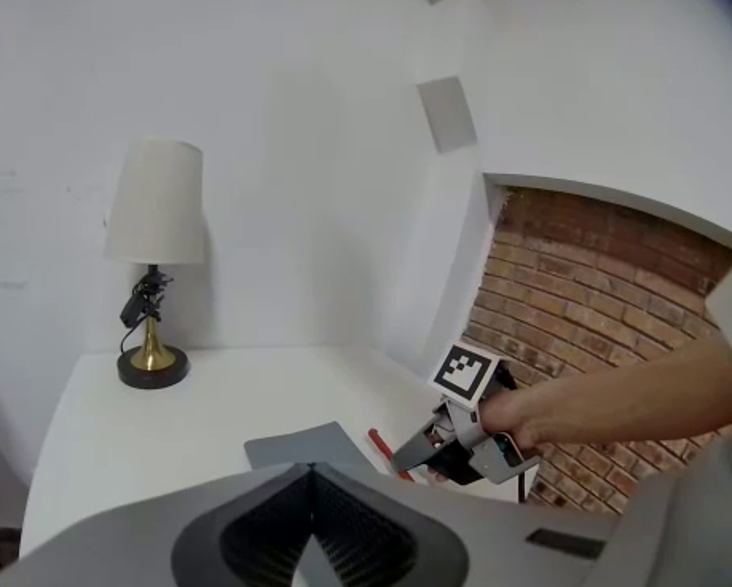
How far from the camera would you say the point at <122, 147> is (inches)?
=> 10.8 inches
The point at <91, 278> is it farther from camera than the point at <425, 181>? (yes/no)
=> no
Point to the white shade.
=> <153, 203>
